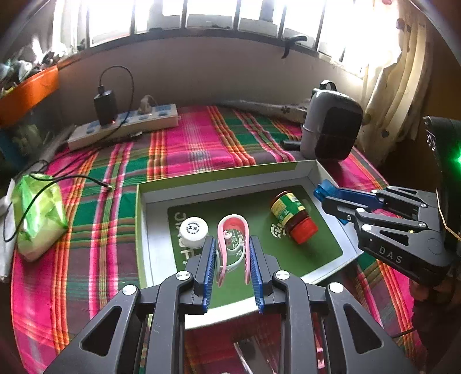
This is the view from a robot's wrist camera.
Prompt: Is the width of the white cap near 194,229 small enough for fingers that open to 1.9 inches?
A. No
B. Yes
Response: B

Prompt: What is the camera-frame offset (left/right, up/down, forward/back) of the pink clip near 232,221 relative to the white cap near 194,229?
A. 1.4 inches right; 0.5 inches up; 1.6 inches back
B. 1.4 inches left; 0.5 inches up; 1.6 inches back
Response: A

